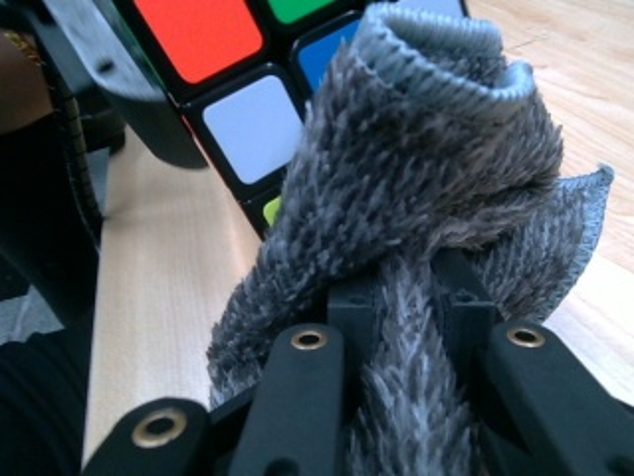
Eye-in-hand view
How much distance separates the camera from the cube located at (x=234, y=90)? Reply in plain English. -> The distance between the lens and the cube located at (x=234, y=90) is 112 millimetres.
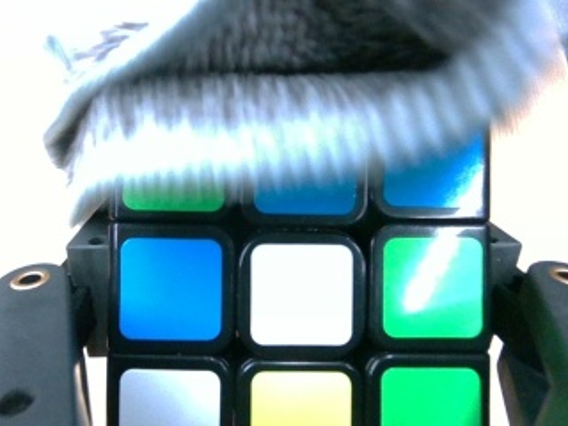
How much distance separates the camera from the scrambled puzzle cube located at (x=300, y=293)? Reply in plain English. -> The distance between the lens and the scrambled puzzle cube located at (x=300, y=293) is 75 millimetres.
